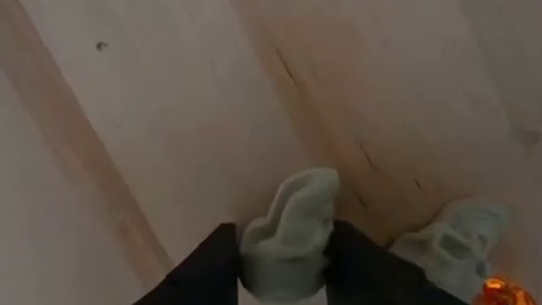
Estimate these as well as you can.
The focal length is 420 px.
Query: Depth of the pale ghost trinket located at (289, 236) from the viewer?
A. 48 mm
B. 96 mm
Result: B.
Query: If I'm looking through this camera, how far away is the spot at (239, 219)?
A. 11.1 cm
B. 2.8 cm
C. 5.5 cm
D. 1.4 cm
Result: A.
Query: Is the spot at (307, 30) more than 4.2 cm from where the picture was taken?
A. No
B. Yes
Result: B.
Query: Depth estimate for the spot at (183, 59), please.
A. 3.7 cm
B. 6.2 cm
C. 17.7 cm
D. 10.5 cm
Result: D.
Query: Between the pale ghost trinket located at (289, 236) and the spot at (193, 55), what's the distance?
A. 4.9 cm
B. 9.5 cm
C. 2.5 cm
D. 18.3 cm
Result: A.
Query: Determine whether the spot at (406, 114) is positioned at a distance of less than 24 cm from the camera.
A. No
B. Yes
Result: B.
